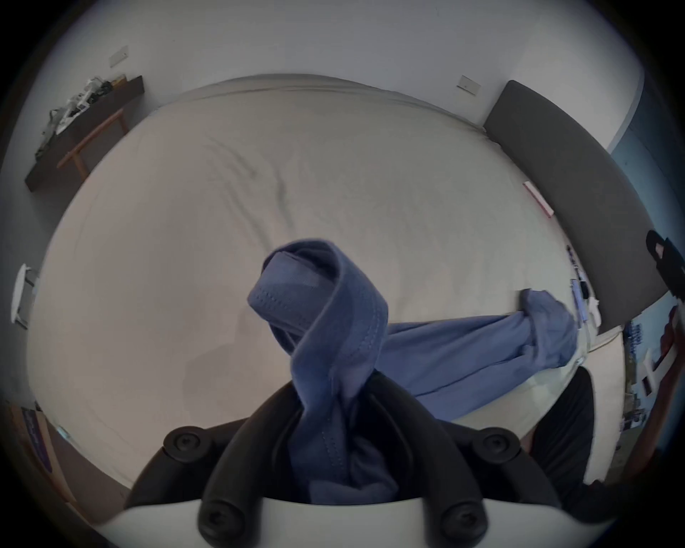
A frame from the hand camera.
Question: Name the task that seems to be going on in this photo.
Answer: handling or folding a garment

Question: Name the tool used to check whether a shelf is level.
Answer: a spirit level

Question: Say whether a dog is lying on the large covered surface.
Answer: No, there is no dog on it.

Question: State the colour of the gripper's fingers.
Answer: black

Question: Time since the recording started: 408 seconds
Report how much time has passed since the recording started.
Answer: 408 seconds have passed since the recording started.

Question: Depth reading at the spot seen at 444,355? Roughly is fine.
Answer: Approx. 205 millimeters

